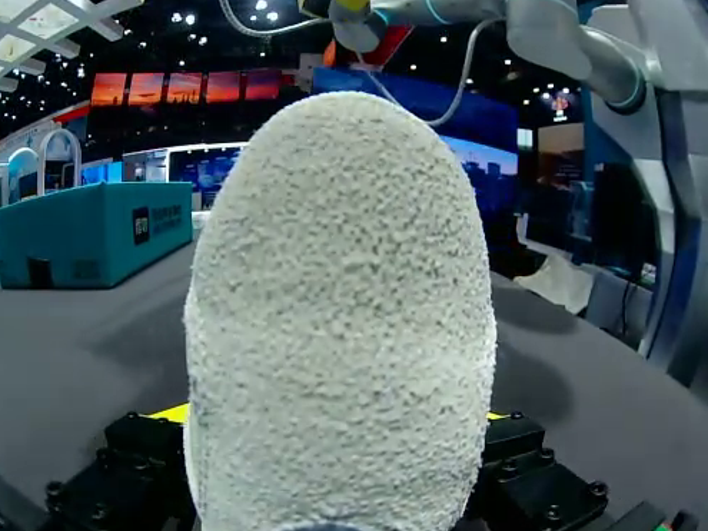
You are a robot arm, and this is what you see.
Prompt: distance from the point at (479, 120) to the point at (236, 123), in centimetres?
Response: 422.1 centimetres

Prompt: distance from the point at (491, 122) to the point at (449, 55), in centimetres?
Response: 321.6 centimetres

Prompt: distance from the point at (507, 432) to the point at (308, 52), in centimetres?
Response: 615.1 centimetres

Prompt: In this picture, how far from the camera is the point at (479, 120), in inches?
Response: 93.2 inches

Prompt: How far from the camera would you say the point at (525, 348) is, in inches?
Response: 9.3 inches

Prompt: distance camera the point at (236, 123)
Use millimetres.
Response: 4780 millimetres

